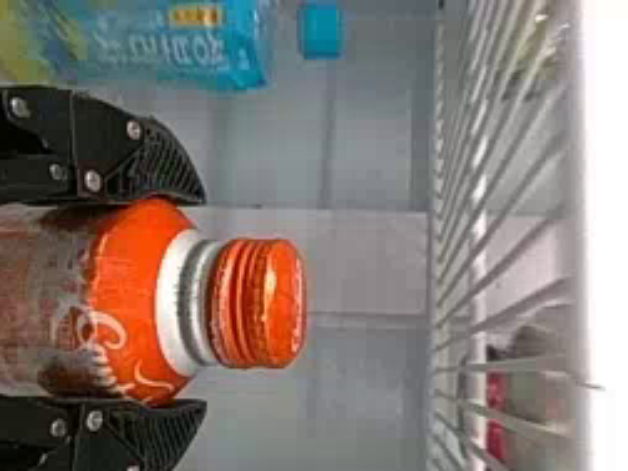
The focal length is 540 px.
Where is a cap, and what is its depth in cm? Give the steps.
Location: (257, 305)
Edges: (256, 240), (256, 365)
Size in pixels = 365 − 240 = 125 px
Real size ≈ 3.6 cm
Depth = focal length × real size / size in pixels = 540 × 3.6 / 125 = 15.6 cm
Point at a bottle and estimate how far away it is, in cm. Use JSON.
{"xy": [88, 302], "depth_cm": 13.5}
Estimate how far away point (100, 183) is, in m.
0.134
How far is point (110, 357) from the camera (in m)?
0.138
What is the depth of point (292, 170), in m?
0.470
